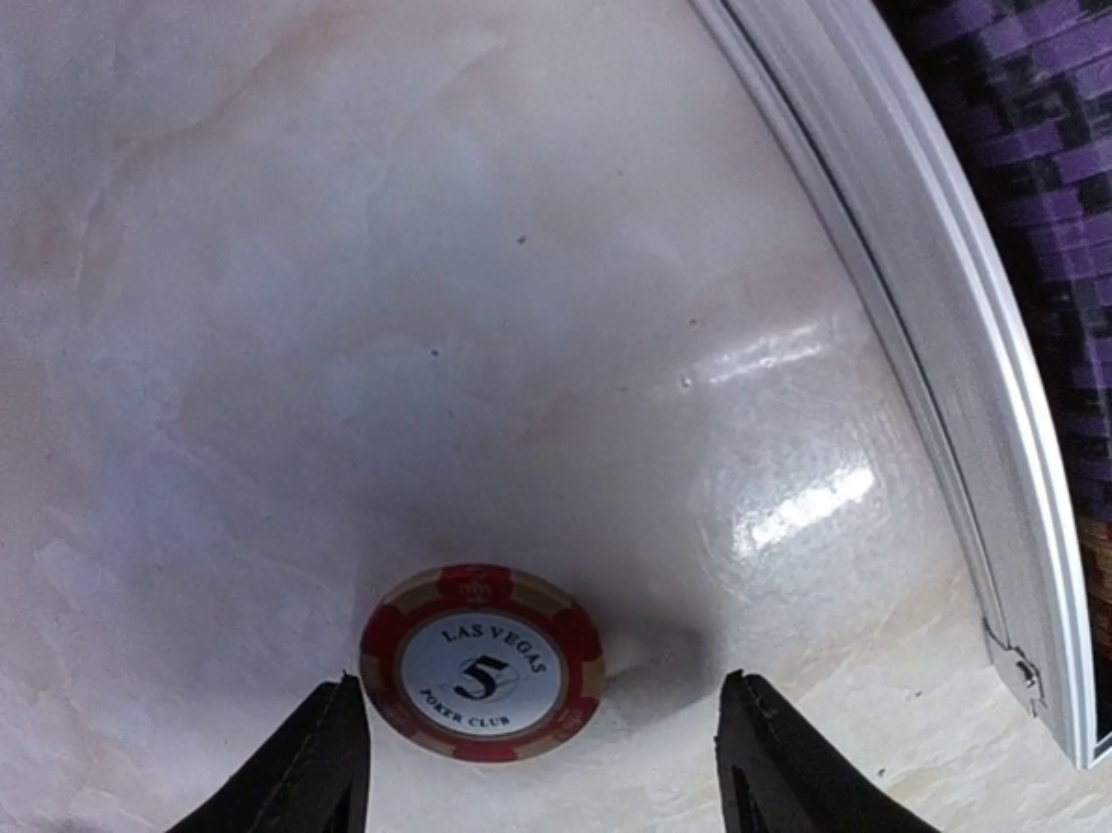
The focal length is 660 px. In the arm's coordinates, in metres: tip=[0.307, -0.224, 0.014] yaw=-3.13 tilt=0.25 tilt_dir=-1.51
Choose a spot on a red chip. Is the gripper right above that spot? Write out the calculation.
Red chip: pixel (483, 666)
Spot straight below the gripper: (541, 704)
Offset right in the image: about -0.009 m
Offset up in the image: about 0.007 m
Image right, in the arm's axes = (cos(yaw), sin(yaw)) = (cos(-3.13), sin(-3.13)) = (-1.000, -0.012)
Image up, in the arm's axes = (-sin(yaw), cos(yaw)) = (0.012, -1.000)
Move = offset right * image right + offset up * image up = -0.009 * (-1.000, -0.012) + 0.007 * (0.012, -1.000) = (0.009, -0.007) m
Target = tip + move = (0.307, -0.224) + (0.009, -0.007) = (0.316, -0.231) m
Length of the move = sqrt(0.009^2 + (-0.007)^2) = 0.011 m
Lined up (within 0.02 m)? 0.011 < 0.02, so yes
